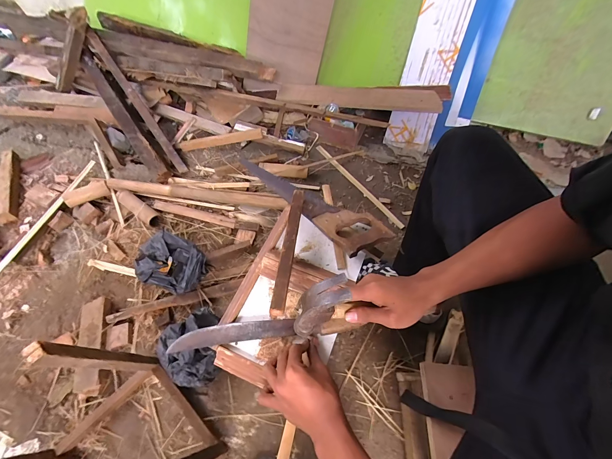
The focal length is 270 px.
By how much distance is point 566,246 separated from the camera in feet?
1.14

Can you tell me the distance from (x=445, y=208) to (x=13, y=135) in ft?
5.43

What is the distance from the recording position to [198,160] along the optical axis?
42.28 inches

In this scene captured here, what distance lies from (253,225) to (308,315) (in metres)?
0.61

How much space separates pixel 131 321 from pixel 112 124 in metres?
0.82

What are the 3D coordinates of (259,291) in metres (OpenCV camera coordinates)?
(-0.087, 0.118, 0.519)

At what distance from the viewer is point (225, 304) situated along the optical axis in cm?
80.2

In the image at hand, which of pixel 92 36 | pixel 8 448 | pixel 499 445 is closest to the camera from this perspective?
pixel 499 445

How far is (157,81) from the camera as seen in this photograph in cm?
108.4

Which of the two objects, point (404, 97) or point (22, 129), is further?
point (22, 129)

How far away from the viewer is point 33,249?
2.929ft

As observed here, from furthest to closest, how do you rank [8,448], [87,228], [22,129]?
[22,129] → [87,228] → [8,448]

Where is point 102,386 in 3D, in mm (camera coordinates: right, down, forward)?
(-525, 404, 703)

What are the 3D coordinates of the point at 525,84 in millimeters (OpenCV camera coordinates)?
(871, -573, 1083)

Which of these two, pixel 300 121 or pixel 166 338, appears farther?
pixel 300 121

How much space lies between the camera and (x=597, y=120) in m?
1.08

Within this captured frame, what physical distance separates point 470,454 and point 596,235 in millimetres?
292

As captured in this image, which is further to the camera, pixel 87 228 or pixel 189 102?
pixel 189 102

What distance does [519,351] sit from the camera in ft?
1.27

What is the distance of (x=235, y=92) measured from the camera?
1060 millimetres

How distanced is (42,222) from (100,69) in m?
0.65

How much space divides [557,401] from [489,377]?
7.1cm

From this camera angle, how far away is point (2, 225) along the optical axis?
0.92 meters
